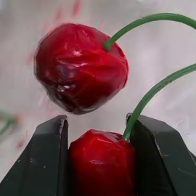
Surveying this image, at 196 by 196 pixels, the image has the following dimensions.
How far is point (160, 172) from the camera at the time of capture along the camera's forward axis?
7.0 centimetres

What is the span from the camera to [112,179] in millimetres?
78

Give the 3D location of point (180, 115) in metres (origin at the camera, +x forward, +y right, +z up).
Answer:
(0.146, 0.041, -0.009)

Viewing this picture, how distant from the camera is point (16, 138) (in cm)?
13.9

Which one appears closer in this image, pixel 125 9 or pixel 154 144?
pixel 154 144

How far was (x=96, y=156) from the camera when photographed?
0.079 meters

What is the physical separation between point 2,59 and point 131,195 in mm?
91

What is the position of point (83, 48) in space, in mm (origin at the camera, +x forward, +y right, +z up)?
(83, -4, 14)

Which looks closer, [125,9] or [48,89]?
[48,89]

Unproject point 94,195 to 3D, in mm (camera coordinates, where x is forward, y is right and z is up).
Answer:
(78, -1, -27)

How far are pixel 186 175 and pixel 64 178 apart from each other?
0.094 feet

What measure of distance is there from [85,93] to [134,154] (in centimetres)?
2.4

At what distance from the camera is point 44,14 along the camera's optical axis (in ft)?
0.454

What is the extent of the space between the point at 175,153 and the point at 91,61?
0.110 ft

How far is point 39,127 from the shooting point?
8.7cm

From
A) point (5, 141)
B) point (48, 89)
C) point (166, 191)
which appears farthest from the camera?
point (5, 141)

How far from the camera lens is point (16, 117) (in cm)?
13.9

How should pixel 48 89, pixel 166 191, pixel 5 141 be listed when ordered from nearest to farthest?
pixel 166 191 → pixel 48 89 → pixel 5 141

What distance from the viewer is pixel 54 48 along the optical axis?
0.272 feet

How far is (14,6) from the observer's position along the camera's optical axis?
0.135m

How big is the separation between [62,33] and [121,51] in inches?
0.81

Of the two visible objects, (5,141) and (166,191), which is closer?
(166,191)
